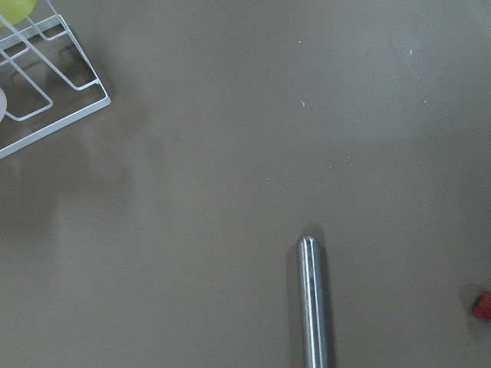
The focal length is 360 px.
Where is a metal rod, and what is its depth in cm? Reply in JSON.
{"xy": [311, 276], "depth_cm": 37.0}
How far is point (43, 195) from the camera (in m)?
0.38
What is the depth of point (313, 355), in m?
0.35
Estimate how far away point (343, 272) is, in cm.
38.7
